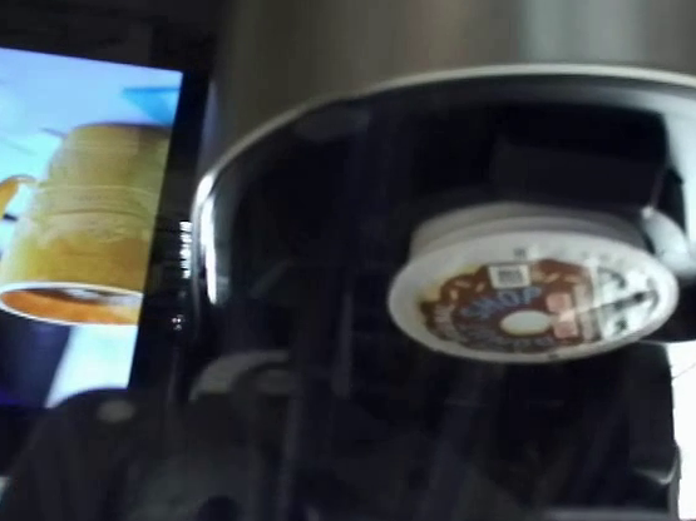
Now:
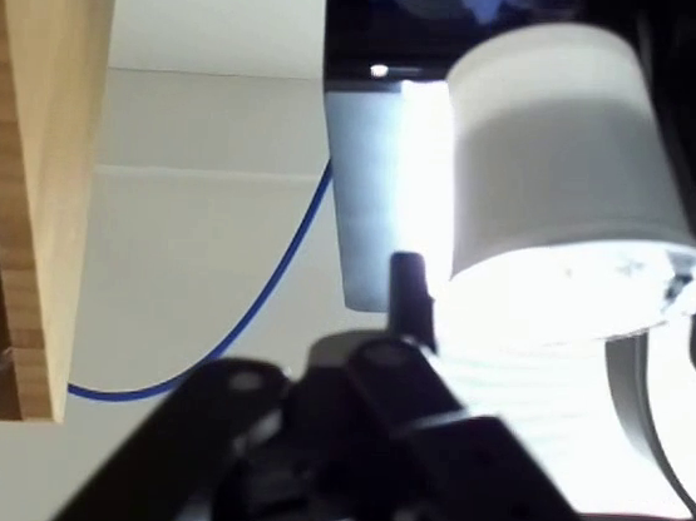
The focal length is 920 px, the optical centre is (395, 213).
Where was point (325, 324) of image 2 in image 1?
hidden
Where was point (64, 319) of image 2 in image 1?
out of view
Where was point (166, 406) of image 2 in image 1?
on the gripper
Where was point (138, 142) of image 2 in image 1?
out of view
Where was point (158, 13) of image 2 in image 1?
out of view
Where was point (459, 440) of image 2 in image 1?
on the gripper
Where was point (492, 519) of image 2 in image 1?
on the gripper
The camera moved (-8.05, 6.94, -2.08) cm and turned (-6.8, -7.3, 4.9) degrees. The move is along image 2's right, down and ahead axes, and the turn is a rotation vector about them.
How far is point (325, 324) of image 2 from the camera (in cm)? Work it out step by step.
Same point in image 1: hidden, so can't triangulate
Depth ≈ 85.5 cm
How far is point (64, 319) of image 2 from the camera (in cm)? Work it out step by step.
Same point in image 1: out of view, so can't triangulate
Depth ≈ 24.1 cm
